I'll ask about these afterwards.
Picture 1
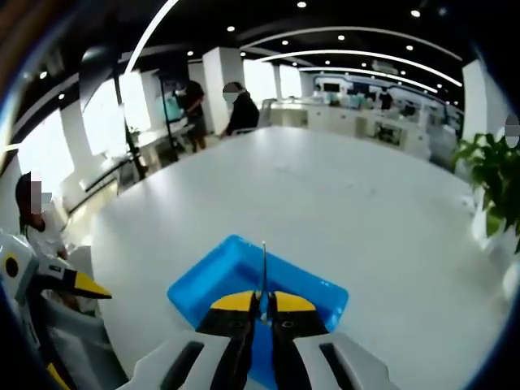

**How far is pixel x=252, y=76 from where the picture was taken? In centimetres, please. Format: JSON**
{"answer_cm": 338.1}

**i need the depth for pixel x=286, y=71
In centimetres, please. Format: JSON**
{"answer_cm": 381.2}

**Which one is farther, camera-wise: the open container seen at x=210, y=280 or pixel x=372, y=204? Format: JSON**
{"answer": "pixel x=372, y=204"}

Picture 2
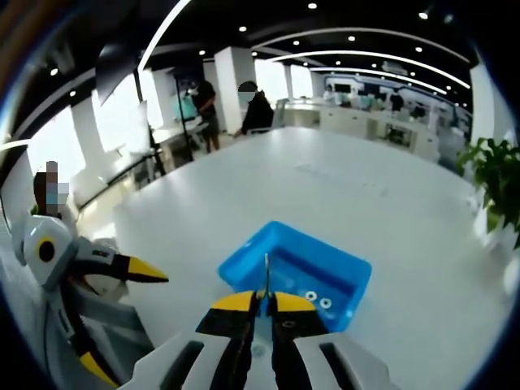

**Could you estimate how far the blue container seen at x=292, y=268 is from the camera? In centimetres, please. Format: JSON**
{"answer_cm": 25.7}

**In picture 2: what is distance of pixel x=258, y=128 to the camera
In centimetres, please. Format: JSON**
{"answer_cm": 176.3}

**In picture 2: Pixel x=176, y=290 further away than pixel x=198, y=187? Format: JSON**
{"answer": false}

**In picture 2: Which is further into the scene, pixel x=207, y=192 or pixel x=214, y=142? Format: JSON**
{"answer": "pixel x=214, y=142"}

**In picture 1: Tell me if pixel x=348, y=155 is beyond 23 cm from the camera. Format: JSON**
{"answer": true}

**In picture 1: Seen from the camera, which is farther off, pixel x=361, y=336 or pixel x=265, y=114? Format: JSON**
{"answer": "pixel x=265, y=114"}

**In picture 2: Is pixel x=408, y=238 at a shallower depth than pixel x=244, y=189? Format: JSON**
{"answer": true}

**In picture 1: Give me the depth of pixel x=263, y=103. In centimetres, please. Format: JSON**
{"answer_cm": 165.5}

